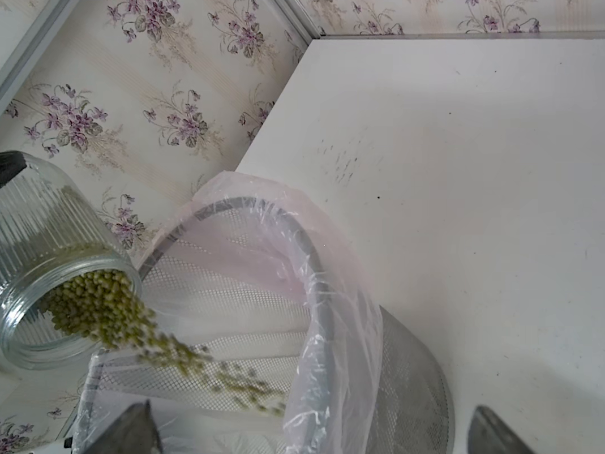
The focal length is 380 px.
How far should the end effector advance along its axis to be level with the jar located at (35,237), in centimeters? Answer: 12.9 centimeters.
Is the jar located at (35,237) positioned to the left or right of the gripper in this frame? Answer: Left.
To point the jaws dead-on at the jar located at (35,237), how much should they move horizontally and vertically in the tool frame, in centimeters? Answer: Left: 16.0 centimeters, then down: 2.5 centimeters.
